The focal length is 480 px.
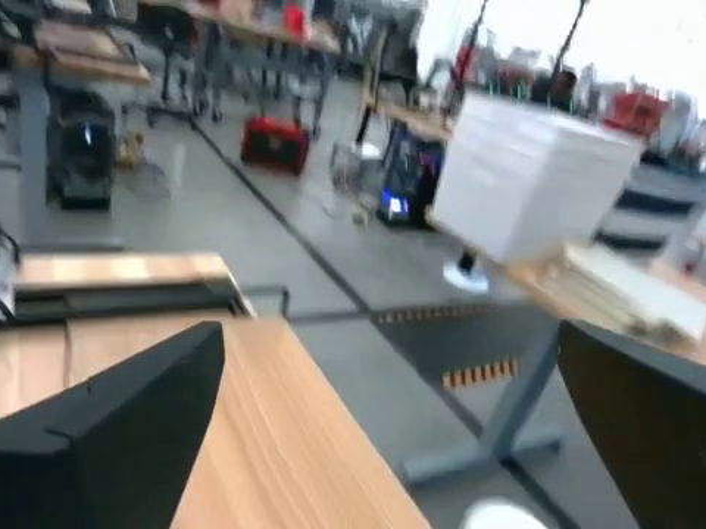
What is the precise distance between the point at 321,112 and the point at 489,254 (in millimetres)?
4351

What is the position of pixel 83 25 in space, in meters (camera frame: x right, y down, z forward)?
(-1.464, -1.297, 2.532)

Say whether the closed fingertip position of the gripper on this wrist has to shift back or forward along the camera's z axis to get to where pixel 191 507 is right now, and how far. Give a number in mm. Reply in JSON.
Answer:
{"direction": "forward", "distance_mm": 182}

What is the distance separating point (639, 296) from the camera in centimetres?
99.9

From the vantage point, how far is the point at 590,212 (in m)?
1.179

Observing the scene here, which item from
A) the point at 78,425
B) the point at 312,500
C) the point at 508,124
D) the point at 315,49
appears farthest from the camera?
the point at 315,49

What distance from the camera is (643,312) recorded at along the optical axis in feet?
3.077

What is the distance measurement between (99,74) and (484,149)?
1.572 metres

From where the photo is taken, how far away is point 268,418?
0.373 m

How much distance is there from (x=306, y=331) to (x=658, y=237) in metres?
1.388

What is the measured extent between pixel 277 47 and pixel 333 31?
67.1 centimetres

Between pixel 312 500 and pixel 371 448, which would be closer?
pixel 312 500

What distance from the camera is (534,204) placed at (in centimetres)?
105.6

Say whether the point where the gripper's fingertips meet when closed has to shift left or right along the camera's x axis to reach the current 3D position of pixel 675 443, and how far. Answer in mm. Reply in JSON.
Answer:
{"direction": "right", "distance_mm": 41}

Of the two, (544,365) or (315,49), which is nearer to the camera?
(544,365)

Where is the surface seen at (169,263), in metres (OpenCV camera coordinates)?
(-0.318, -0.001, 0.823)

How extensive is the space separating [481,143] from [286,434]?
36.79 inches

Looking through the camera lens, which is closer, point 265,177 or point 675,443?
point 675,443

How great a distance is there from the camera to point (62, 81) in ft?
5.999

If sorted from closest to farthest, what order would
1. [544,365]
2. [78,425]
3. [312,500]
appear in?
1. [78,425]
2. [312,500]
3. [544,365]

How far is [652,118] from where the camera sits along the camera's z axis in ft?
14.739

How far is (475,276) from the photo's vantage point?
10.612ft

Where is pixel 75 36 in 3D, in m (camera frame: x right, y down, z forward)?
(-1.326, -1.094, 2.232)

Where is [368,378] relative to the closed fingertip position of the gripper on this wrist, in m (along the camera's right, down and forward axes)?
(0.055, 0.451, 1.866)

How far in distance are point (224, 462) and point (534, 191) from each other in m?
0.900

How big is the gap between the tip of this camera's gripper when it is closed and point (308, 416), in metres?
0.300

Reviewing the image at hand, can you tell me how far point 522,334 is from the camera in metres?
2.716
